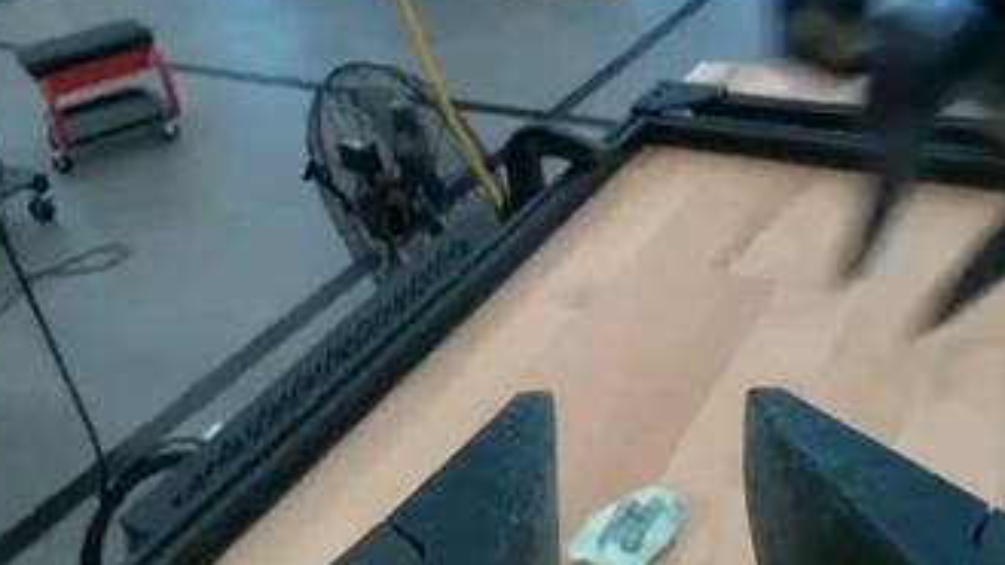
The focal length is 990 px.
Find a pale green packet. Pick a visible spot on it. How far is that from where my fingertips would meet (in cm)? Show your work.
Where the fingertips would meet: pixel (643, 421), depth ≈ 11.0 cm
Pale green packet: pixel (627, 532), depth ≈ 42.6 cm
Forward = object depth − fingertip depth = 42.6 − 11.0 = 31.6 cm
Right of the fingertips ≈ 2.3 cm
Down from the fingertips ≈ 10.4 cm
Distance = √(forward² + right² + down²) = √(31.6² + 2.3² + 10.4²) = 33.3 cm
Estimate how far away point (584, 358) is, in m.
0.544
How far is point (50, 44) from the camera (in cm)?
304.7
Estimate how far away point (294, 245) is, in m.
2.532
